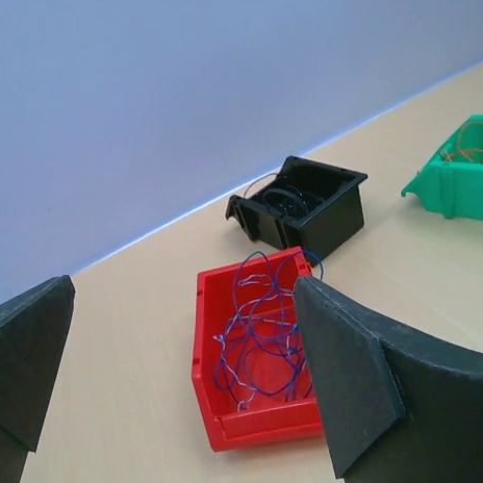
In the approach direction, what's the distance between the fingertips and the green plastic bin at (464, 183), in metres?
Roughly 0.259 metres.

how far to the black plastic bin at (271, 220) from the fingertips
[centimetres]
38.2 centimetres in a straight line.

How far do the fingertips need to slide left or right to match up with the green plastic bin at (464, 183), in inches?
12.3 inches right or so.

